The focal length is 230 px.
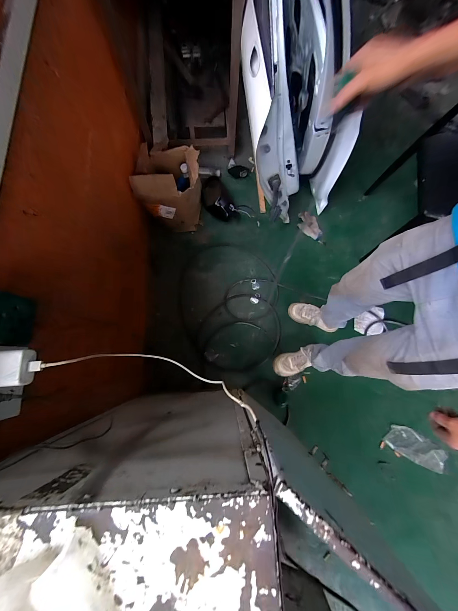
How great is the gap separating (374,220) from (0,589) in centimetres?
172.5

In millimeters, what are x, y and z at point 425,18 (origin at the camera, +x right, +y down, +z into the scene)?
(1231, -1795, 1410)

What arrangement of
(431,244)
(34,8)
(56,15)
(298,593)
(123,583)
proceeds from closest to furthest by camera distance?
(123,583), (431,244), (34,8), (56,15), (298,593)

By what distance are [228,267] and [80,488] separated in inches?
41.33

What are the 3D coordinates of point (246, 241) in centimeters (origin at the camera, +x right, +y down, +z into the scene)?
(9.8, -36.1, 127.4)

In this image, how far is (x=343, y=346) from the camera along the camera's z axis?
0.801 m

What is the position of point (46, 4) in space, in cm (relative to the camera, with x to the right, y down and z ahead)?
(-48.1, -79.2, 59.5)

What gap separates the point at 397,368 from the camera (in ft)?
1.835

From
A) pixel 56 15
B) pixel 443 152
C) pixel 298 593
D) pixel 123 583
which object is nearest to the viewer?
pixel 123 583

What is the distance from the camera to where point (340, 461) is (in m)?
1.043

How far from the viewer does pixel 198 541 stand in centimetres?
23.5

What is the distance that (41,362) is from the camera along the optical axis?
0.358 metres

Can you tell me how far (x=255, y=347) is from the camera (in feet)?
3.724

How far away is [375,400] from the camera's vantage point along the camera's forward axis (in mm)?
1127

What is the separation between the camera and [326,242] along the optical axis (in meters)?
1.270

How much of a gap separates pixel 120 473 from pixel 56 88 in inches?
36.56

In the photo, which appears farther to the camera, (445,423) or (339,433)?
(339,433)

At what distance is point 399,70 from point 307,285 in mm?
908

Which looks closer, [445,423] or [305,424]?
[445,423]

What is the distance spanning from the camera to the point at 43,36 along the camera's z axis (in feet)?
1.898

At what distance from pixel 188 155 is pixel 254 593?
53.81 inches

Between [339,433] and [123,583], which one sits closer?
[123,583]

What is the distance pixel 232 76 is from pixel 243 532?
58.20 inches
